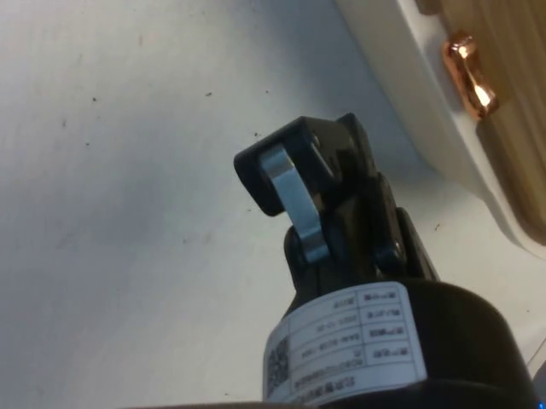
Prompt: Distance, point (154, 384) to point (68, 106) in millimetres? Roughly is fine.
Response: 236

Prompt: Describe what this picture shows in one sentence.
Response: A black robot gripper with a printed white label reaches over a pale, speckled surface, beside a white-edged object with a brown inner area and a shiny copper-coloured piece on it.

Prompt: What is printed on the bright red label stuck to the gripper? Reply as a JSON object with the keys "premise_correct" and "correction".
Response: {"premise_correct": false, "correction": "The label on the gripper is white, not bright red; it has a printed table of text and a square code."}

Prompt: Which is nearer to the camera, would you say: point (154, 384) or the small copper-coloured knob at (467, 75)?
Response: small copper-coloured knob at (467, 75)

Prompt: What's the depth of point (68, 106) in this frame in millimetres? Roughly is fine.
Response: 336

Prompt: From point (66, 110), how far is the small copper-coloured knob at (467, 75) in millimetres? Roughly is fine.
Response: 242

